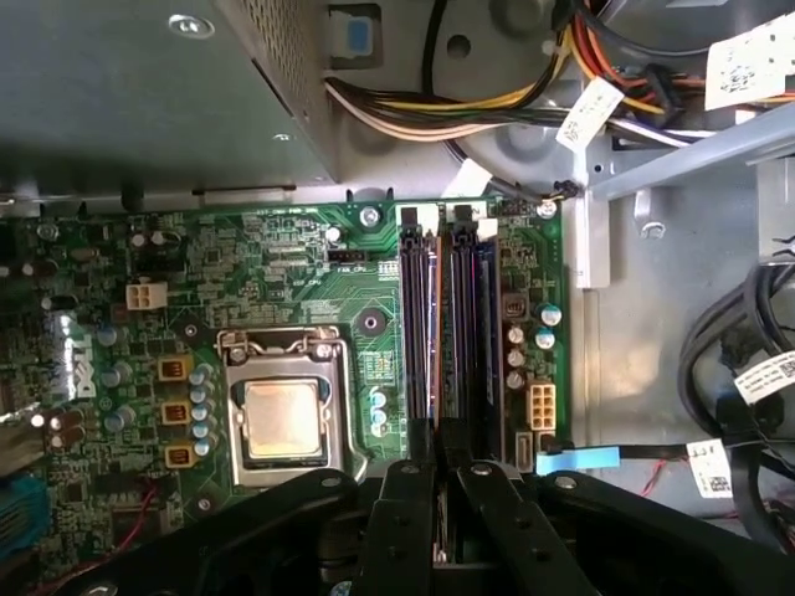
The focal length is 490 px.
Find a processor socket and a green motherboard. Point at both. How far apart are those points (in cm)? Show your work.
Processor socket: pixel (282, 428), depth ≈ 20.1 cm
Green motherboard: pixel (137, 319), depth ≈ 20.2 cm
Gap in the image plane ≈ 7.5 cm
Depth gap = 20.2 - 20.1 = 0.1 cm
Distance = sqrt(gap in the image plane^2 + depth gap^2) = sqrt(7.5^2 + 0.1^2) = 7.5 cm
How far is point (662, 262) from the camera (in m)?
0.219
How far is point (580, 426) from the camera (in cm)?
22.0
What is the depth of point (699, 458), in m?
0.196
